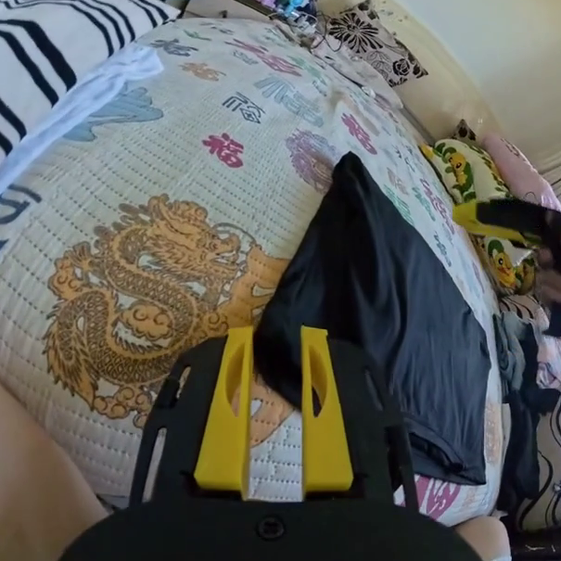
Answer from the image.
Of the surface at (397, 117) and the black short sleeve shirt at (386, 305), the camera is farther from the surface at (397, 117).
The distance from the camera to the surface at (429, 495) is 0.210 m.
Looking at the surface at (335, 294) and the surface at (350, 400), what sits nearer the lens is the surface at (350, 400).
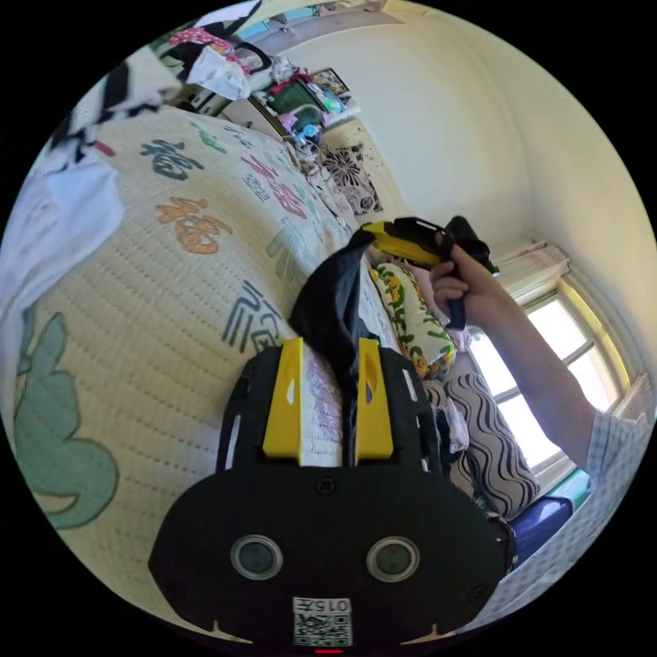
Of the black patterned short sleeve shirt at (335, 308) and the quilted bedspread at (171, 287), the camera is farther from the black patterned short sleeve shirt.
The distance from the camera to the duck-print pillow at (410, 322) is 1.149 m.
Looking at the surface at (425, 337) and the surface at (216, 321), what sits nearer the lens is the surface at (216, 321).
